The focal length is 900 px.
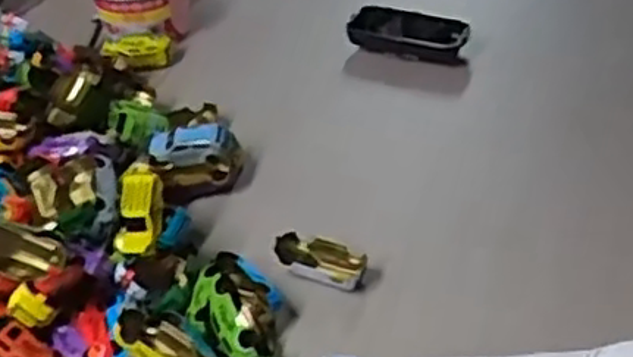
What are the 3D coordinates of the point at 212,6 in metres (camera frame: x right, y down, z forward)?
(-0.102, -0.169, 0.883)

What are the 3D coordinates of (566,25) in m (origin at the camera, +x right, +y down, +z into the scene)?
(0.230, -0.141, 0.816)

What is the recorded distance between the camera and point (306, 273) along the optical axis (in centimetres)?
60.6

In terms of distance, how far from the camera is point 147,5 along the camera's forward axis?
0.812 metres

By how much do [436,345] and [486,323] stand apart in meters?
0.036

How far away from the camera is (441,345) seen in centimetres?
59.6

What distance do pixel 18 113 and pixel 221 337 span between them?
0.256m

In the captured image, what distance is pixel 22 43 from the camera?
78.8 centimetres

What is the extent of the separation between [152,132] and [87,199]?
111 mm

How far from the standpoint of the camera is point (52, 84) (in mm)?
764

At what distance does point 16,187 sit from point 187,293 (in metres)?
0.154

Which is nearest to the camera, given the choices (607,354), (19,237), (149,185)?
(607,354)

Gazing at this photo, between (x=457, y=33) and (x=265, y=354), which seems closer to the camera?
(x=265, y=354)

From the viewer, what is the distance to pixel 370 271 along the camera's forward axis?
0.595 meters

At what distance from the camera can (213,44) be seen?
0.886m

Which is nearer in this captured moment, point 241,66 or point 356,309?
point 356,309

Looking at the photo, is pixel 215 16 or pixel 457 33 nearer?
pixel 457 33

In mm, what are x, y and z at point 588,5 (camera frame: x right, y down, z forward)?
(248, -158, 809)

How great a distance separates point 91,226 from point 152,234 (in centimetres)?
3.8

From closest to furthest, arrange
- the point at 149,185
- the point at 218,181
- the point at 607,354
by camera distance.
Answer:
the point at 607,354
the point at 149,185
the point at 218,181

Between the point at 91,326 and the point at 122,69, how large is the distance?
0.319m

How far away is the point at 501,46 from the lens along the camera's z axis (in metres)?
0.807

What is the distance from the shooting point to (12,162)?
0.662 metres
